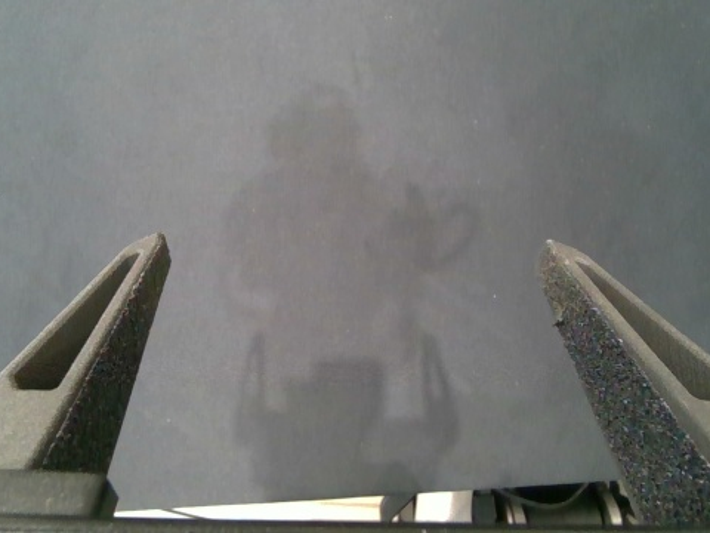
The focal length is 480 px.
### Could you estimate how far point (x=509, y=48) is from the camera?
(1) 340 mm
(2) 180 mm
1

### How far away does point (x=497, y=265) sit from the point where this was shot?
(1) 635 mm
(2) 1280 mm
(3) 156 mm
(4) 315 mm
4

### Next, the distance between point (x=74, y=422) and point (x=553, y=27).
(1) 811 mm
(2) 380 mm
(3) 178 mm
2

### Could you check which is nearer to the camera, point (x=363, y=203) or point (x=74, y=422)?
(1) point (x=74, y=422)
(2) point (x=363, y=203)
1

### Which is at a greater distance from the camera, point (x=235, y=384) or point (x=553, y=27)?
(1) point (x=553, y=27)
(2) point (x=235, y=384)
1

